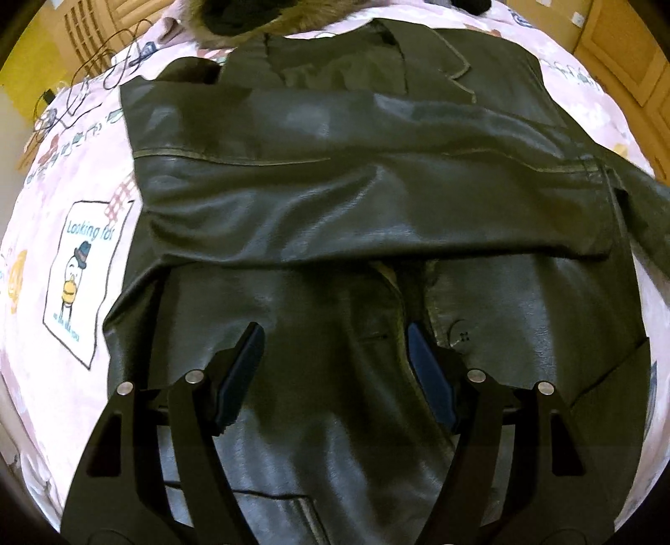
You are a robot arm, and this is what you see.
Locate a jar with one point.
Can't see any jar
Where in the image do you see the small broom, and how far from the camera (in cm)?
No small broom visible
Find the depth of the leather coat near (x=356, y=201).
14.1 centimeters
